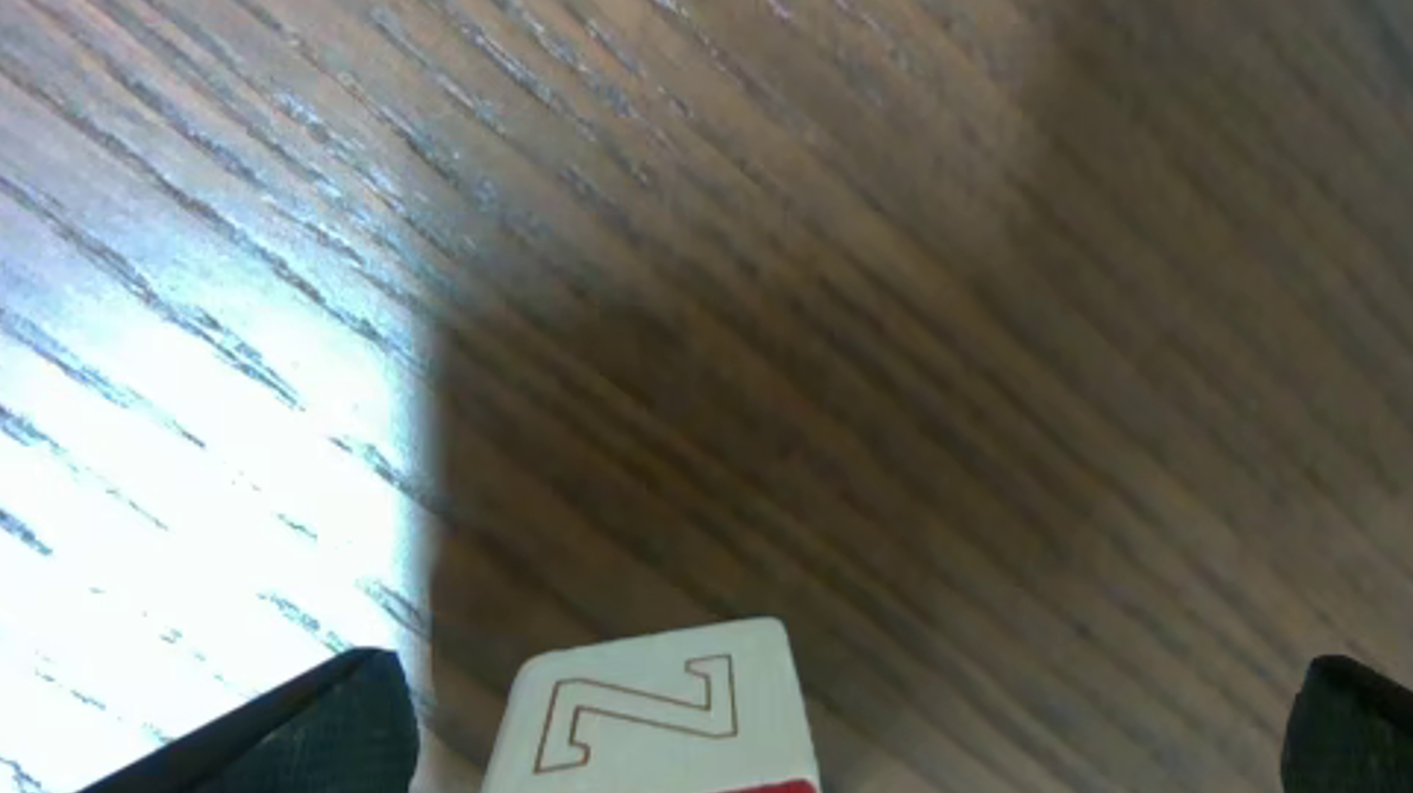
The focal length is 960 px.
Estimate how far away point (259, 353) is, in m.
0.095
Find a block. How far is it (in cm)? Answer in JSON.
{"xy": [653, 785], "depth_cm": 8.2}
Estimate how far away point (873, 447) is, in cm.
10.9
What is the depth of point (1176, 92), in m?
0.106
